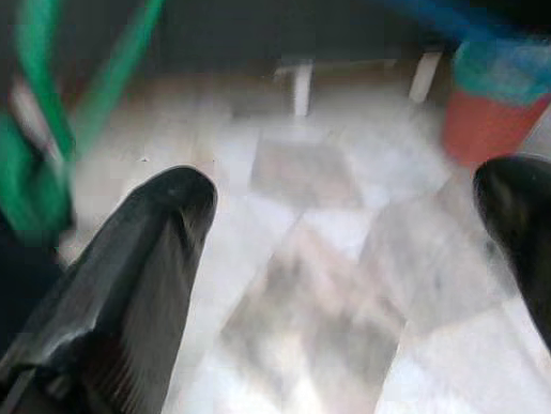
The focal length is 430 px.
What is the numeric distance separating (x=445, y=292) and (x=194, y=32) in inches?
30.39

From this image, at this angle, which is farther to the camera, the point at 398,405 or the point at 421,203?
the point at 421,203

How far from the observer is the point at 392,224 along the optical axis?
1.005 meters

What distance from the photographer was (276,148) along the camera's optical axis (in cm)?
119.0

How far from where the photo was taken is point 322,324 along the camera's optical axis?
0.826m

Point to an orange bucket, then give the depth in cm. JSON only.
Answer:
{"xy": [479, 117], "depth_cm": 102.6}

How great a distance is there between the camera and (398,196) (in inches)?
42.03

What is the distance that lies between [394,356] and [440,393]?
0.094m

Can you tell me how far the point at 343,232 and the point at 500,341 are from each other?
374mm

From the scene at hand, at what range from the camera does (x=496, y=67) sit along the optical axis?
98.1 centimetres

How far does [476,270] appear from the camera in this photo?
0.918 meters

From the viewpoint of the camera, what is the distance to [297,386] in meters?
0.742

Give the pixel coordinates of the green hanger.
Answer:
(33, 194)

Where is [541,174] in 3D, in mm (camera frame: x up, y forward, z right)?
(6, 83, 51)

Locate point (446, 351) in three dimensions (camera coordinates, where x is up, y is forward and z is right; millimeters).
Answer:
(-265, 793, 315)

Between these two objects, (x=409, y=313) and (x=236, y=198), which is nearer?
(x=409, y=313)

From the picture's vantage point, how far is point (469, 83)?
39.14 inches

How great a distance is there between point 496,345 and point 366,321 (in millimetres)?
244
